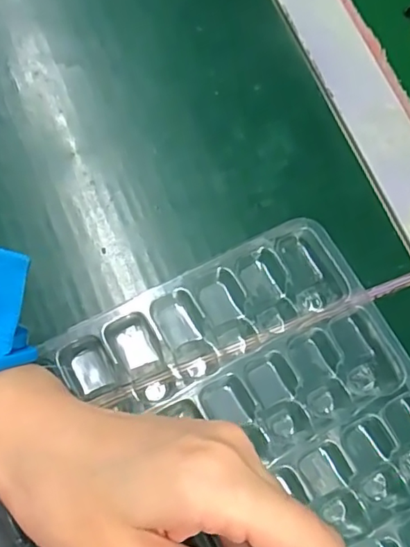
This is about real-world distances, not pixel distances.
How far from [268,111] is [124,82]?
0.09 m

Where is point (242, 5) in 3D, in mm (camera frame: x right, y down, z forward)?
(24, -172, 368)

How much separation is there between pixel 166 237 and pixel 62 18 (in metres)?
0.16

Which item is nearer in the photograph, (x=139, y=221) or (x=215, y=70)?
(x=139, y=221)

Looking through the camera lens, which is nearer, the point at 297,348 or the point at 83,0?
the point at 297,348

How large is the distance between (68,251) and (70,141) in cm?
6.7

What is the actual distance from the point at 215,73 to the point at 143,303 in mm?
168

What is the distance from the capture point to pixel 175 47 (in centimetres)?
35.0

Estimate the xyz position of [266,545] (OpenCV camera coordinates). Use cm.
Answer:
(1.8, 7.9, 14.9)

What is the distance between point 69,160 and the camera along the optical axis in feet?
1.04

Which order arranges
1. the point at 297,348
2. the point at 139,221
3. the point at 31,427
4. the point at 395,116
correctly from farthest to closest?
the point at 395,116, the point at 139,221, the point at 297,348, the point at 31,427

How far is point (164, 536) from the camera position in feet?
0.53

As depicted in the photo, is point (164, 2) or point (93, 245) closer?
point (93, 245)

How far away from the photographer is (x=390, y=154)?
1.102 ft

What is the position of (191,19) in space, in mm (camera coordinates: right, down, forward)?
(-9, -159, 358)

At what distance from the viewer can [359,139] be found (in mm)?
340

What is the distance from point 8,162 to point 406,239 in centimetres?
23.4

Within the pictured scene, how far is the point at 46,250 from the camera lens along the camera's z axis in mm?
299

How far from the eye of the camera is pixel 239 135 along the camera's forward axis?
13.18 inches

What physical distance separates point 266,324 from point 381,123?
150 mm

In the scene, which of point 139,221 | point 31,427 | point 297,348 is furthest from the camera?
point 139,221

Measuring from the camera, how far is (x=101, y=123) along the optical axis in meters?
0.32

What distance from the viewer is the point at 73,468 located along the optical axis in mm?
160
